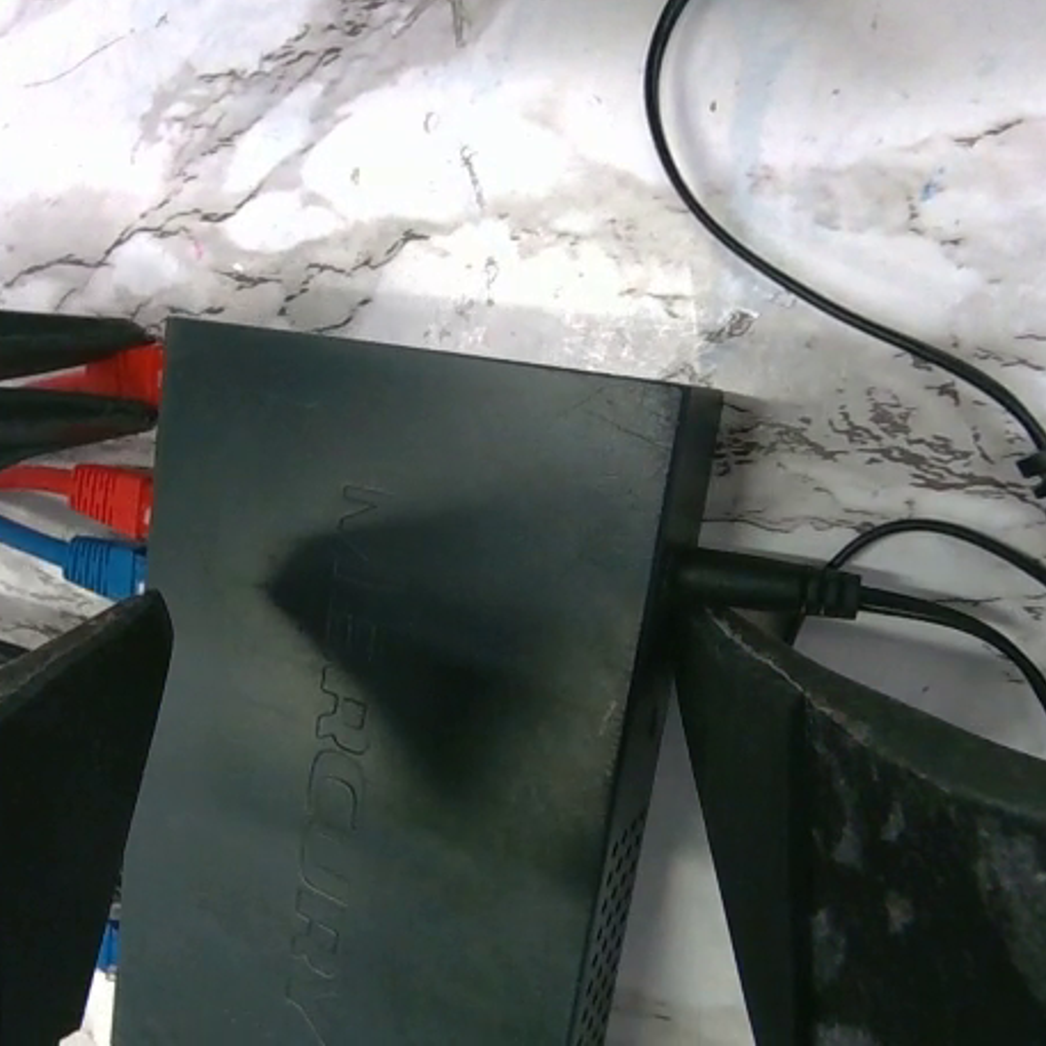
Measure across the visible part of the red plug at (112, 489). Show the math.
Real size ≈ 1.2 cm
Edge pixels: (107, 525), (115, 469)
Size in the image = √((115 - 107)² + (525 - 469)²) = 57 px
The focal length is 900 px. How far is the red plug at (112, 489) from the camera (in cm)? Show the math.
Depth = focal length · real size / size in the image = 900 · 1.2 / 57 = 18.9 cm
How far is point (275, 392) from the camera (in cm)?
15.4
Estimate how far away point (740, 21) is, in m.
0.141
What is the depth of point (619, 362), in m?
0.155
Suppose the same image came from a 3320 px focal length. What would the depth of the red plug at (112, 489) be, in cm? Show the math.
Depth = focal length · real size / size in the image = 3320 · 1.2 / 57 = 69.9 cm
